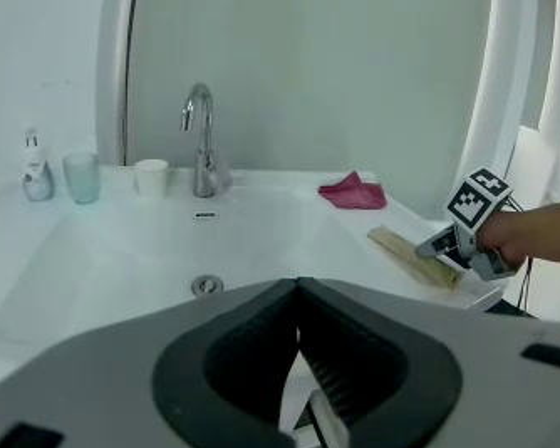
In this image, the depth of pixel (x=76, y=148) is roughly 0.493 m.
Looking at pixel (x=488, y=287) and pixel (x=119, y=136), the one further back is pixel (x=119, y=136).
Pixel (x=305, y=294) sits 0.105 m from the camera.
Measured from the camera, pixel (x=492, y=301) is 0.397 m away.
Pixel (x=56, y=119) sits 0.445 m from the camera.
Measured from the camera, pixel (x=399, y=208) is 0.652 m away.
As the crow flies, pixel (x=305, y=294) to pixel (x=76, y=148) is 0.654 m.
